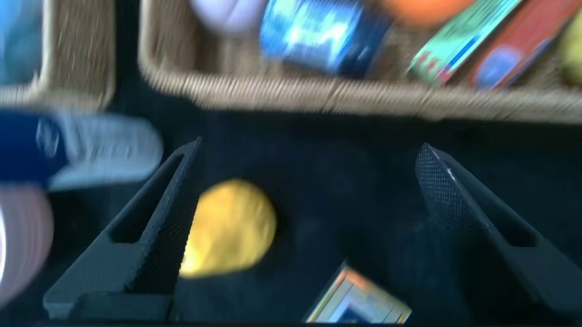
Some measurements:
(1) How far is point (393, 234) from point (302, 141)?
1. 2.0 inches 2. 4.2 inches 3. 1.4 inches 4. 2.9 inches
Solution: 2
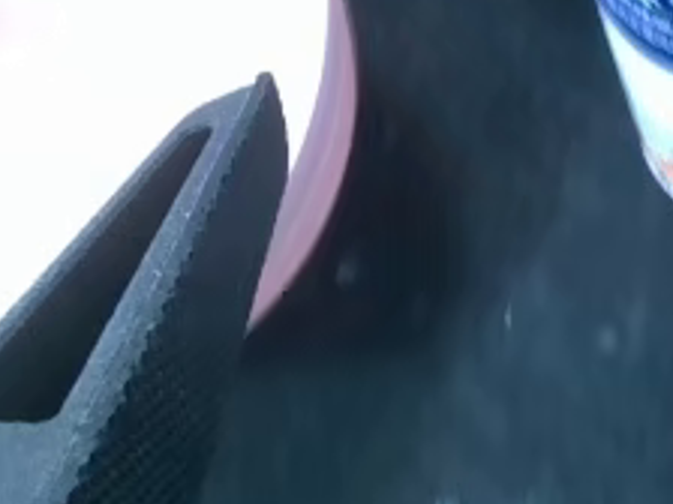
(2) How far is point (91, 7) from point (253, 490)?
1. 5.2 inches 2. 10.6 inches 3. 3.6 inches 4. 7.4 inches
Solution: 1
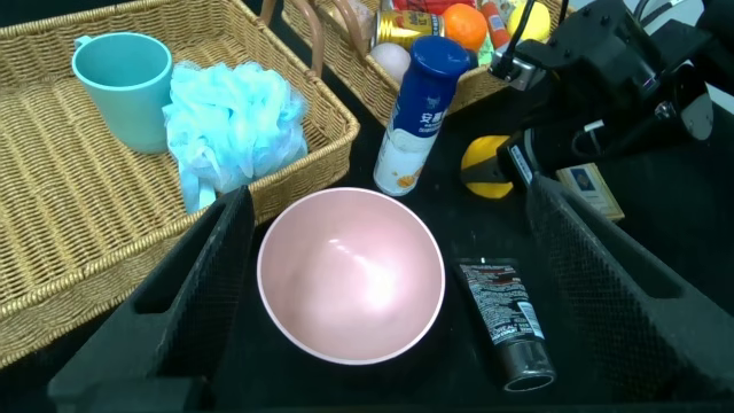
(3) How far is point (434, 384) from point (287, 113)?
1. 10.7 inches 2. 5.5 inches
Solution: 1
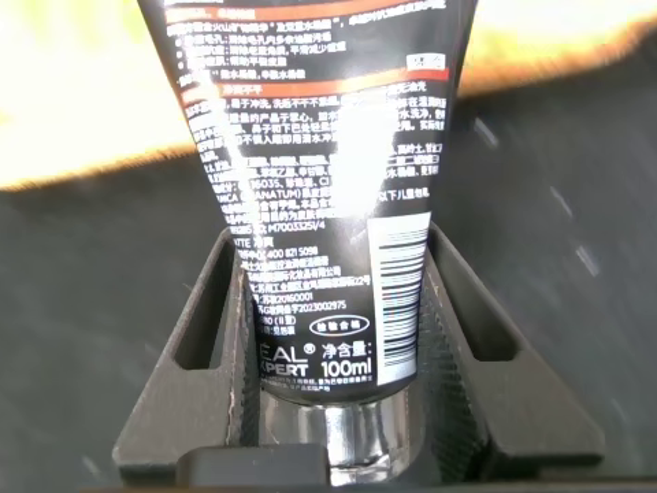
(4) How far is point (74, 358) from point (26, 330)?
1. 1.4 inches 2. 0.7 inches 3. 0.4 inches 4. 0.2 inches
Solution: 1
